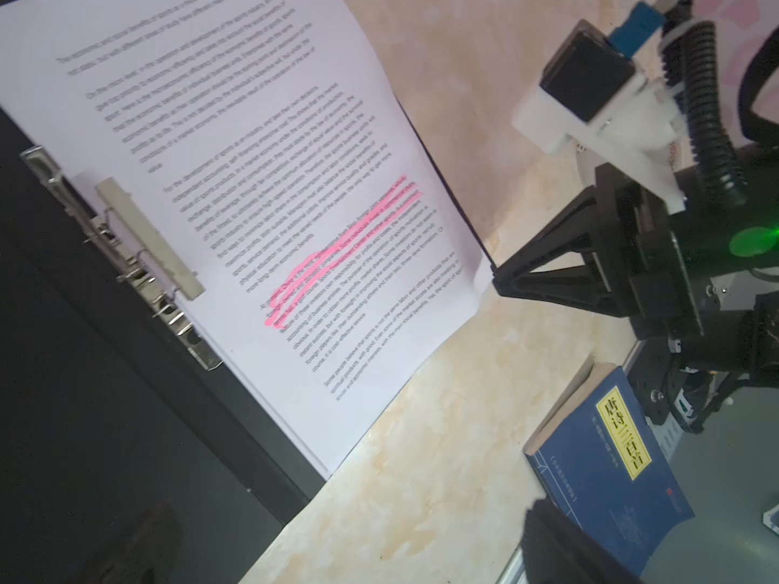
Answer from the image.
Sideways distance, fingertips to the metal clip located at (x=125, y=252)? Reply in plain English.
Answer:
12.3 centimeters left or so.
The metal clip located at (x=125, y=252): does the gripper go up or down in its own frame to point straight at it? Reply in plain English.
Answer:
Shift up.
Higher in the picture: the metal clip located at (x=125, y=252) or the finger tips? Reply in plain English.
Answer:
The metal clip located at (x=125, y=252) is higher in the picture.
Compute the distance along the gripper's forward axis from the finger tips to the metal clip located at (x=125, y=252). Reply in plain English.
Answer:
13.6 centimeters in the pointing direction.
